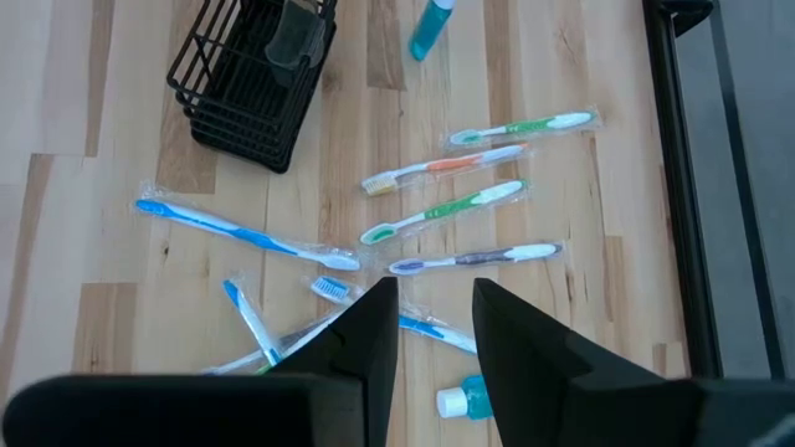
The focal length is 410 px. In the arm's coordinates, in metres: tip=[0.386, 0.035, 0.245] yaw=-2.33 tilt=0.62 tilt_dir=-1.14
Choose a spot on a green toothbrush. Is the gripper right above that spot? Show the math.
Green toothbrush: pixel (564, 122)
Where the gripper would land: (333, 306)
Gap right in the picture ~ 0.241 m
Gap up in the picture ~ 0.199 m
Picture right, in the arm's axes = (cos(yaw), sin(yaw)) = (cos(-2.33), sin(-2.33)) = (-0.688, -0.725)
Picture up, in the arm's axes = (-sin(yaw), cos(yaw)) = (0.725, -0.688)
Move = gap right * picture right + gap up * picture up = 0.241 * (-0.688, -0.725) + 0.199 * (0.725, -0.688) = (-0.022, -0.312) m
Target = tip + move = (0.386, 0.035) + (-0.022, -0.312) = (0.364, -0.277) m
Distance to move = sqrt((-0.022)**2 + (-0.312)**2) = 0.313 m
Lined up (within 0.02 m)? 0.313 >= 0.02, so no
